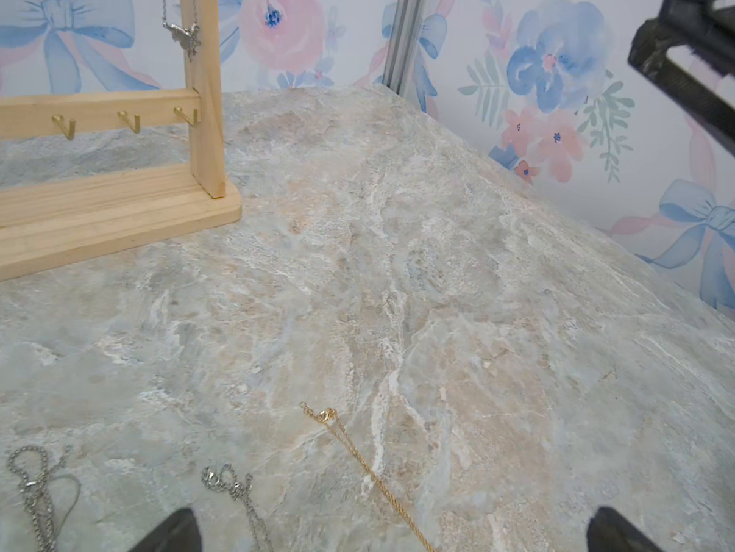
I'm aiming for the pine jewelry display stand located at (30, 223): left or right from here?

left

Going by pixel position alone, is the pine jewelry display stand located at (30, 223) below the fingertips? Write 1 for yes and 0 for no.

0

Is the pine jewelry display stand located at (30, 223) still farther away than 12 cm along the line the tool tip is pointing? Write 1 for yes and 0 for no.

1

